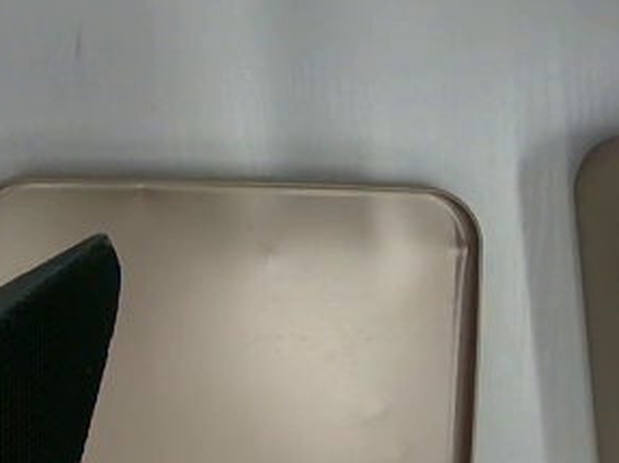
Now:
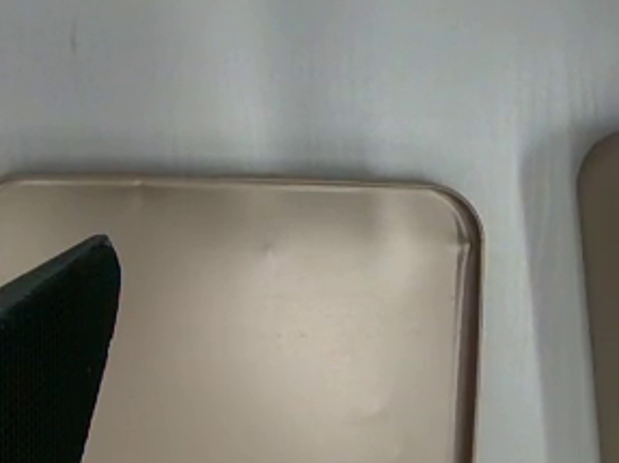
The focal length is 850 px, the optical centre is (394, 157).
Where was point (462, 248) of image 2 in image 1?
[461, 252]
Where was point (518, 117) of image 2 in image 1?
[516, 122]
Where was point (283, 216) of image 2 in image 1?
[284, 220]
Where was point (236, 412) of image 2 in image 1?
[236, 414]
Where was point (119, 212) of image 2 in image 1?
[122, 215]
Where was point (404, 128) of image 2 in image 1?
[403, 133]
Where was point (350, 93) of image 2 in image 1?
[350, 99]
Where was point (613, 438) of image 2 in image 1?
[611, 440]
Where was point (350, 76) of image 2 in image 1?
[350, 82]
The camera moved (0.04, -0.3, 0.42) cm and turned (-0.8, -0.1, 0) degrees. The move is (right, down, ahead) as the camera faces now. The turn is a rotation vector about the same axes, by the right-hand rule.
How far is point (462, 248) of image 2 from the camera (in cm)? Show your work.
Same point in image 1: (461, 252)
Lens distortion: small
Corrected for the turn = (461, 252) rotated by (0.8, 0.1, 0) degrees = (462, 240)
Disparity in y = 240 − 248 = -8 px, too small to triangulate
Depth ≈ 32.6 cm
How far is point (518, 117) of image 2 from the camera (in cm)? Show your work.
Same point in image 1: (516, 122)
Lens distortion: small
Corrected for the turn = (516, 122) rotated by (0.8, 0.1, 0) degrees = (518, 110)
Disparity in y = 110 − 117 = -7 px, too small to triangulate
Depth ≈ 32.9 cm
